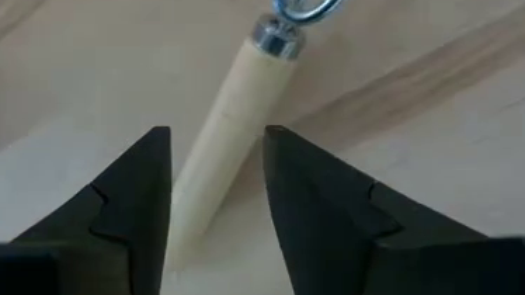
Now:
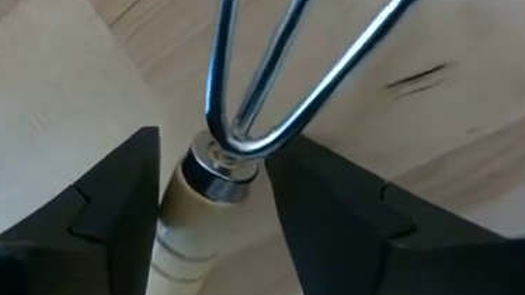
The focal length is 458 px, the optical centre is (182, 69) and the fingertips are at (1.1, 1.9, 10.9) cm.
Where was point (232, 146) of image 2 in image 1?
[290, 16]
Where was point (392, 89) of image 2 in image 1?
out of view
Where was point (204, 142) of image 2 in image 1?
[267, 19]
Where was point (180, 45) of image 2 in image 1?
out of view
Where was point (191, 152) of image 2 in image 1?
[259, 24]
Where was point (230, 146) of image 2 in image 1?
[289, 17]
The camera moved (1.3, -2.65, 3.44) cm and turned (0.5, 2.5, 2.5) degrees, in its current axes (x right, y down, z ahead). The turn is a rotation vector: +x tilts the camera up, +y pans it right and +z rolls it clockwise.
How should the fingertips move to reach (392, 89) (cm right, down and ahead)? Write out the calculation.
In image 1: out of view, so can't triangulate
Depth ≈ 9.1 cm
Right of the camera = (x - centre x) · depth / focal length = (392 - 182) · 9.1 / 458 = 4.2 cm
Down from the camera = (y - centre y) · depth / focal length = (89 - 69) · 9.1 / 458 = 0.4 cm
Offset = (right, down, depth) - fingertips = (4.2, 0.4, 9.1) - (1.1, 1.9, 10.9) = (3.1, -1.5, -1.8) cm
Between the fingers? no
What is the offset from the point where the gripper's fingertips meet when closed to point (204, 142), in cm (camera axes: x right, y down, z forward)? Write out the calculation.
In image 1: (267, 19)
Lens distortion: small
Without the rotation = (267, 19) rotated by (-0.5, -2.5, -2.5) degrees = (244, 20)
Disparity in y = 20 - 142 = -122 px
Pixels from centre = 20 - 69 = -49 px
Depth = (focal length · move down - pixels from centre · move ahead) / disparity = (458 · (-2.65) - (-49) · 3.44) / (-122) = (-1213.7 - (-168.56)) / (-122) = -1045.14 / (-122) = 8.6 cm
Right of the camera = (x - centre x) · depth / focal length = (204 - 182) · 8.6 / 458 = 0.4 cm
Down from the camera = (y - centre y) · depth / focal length = (142 - 69) · 8.6 / 458 = 1.4 cm
Offset = (right, down, depth) - fingertips = (0.4, 1.4, 8.6) - (1.1, 1.9, 10.9) = (-0.7, -0.5, -2.3) cm
Between the fingers? maybe
